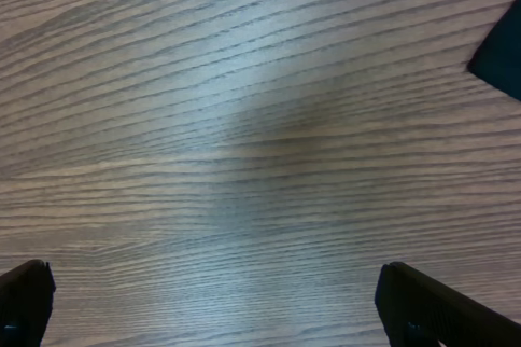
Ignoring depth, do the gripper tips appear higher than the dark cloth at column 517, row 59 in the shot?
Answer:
no
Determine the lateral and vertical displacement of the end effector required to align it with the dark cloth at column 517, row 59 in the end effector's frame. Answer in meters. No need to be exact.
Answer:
0.19 m to the right and 0.03 m up
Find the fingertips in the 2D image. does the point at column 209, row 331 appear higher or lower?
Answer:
lower
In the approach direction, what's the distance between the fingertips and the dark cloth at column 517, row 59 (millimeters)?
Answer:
155 mm
